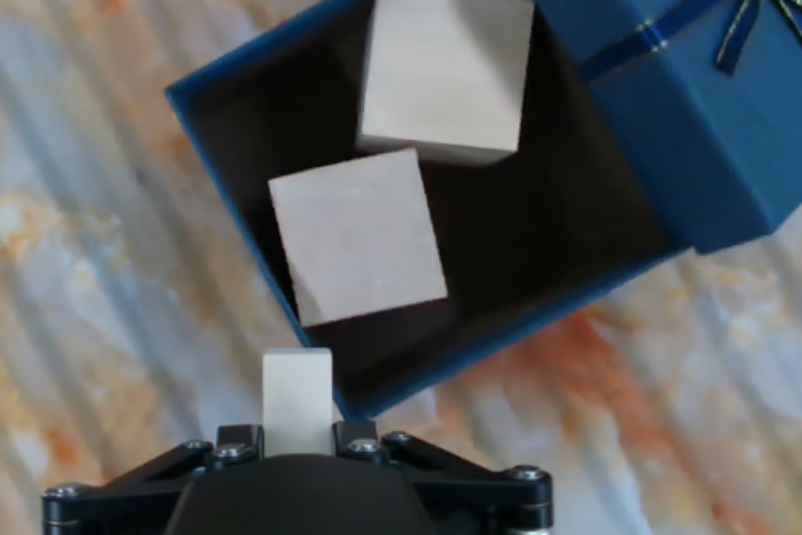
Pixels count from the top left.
Query: Which border of the image, right or left, is farther from the lid near (729, 137)?
Result: left
Query: If I want to set a napkin beside the square block near (351, 205) on the side away from the lid near (729, 137), which side of the square block near (351, 205) is that in the image, left or right?
Result: left
